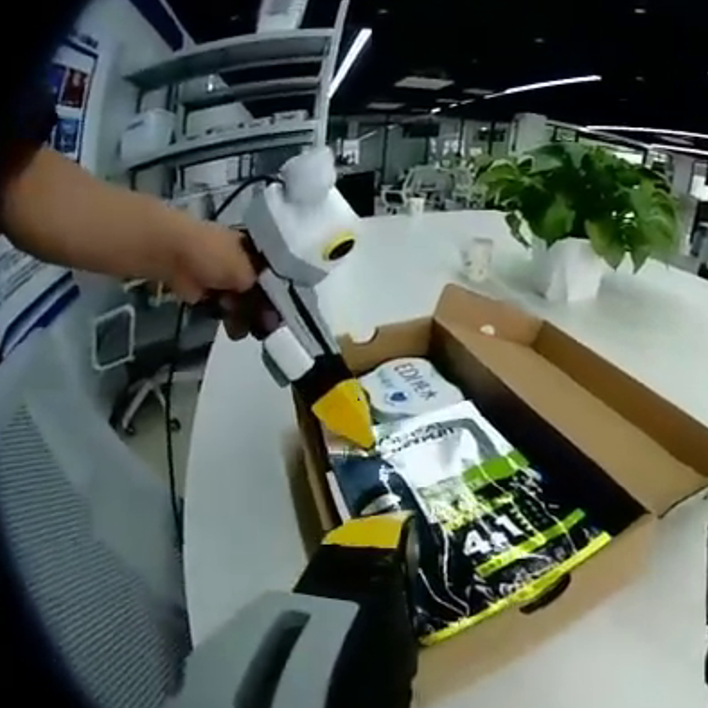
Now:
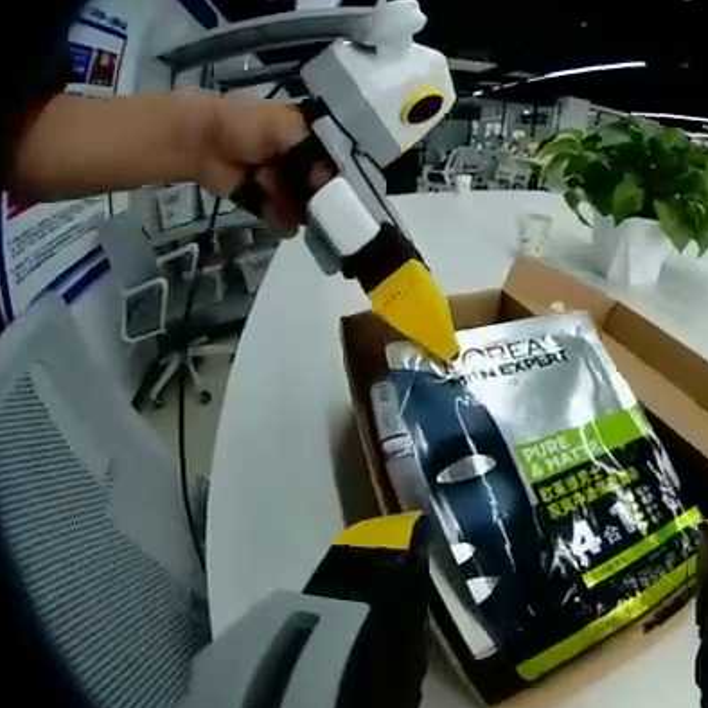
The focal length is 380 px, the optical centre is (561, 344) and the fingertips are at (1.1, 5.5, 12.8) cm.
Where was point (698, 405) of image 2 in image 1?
[616, 413]
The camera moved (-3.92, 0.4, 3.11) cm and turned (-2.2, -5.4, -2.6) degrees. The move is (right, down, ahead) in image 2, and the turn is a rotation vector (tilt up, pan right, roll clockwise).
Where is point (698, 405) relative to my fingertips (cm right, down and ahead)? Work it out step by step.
Match in image 1: (616, 413)
Lens distortion: too large to triangulate
Depth by eye ~ 34.5 cm
Right of the camera ~ 13.0 cm
Down from the camera ~ 5.8 cm
Offset = (right, down, depth) - fingertips = (13.0, 5.8, 34.5) - (1.1, 5.5, 12.8) = (11.9, 0.3, 21.7) cm
Between the fingers? no
